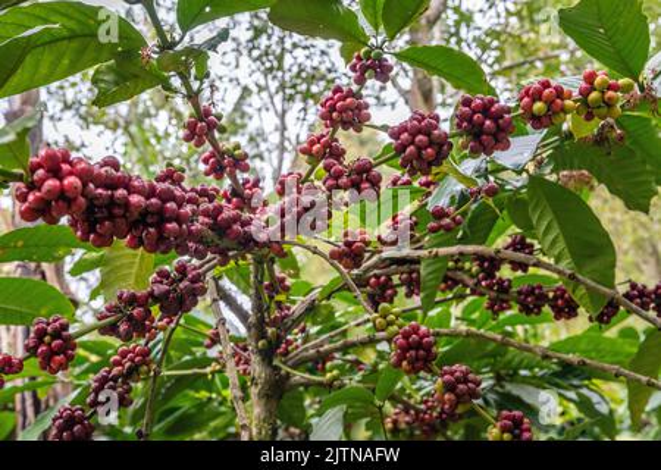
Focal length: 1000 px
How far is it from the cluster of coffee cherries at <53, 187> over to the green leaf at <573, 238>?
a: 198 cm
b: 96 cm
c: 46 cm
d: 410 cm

c

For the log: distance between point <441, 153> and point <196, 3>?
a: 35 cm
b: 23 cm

b

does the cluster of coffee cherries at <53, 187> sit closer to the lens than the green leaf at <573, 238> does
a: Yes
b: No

a

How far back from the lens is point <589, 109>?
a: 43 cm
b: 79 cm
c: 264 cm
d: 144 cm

b

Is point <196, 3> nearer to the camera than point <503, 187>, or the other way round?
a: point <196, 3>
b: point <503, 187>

a

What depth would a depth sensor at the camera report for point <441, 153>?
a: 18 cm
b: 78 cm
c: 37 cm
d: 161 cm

b

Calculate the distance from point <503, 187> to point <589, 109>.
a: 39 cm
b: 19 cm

b

